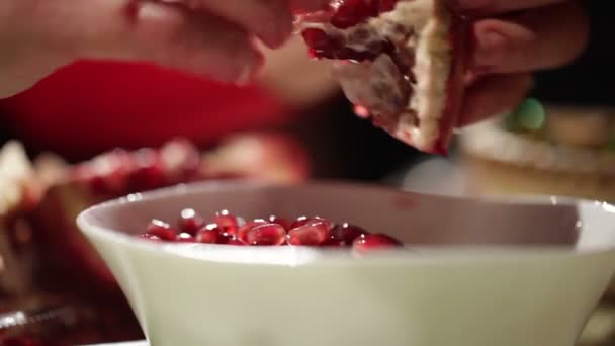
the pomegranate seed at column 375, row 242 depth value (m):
0.265
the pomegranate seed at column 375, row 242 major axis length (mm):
11
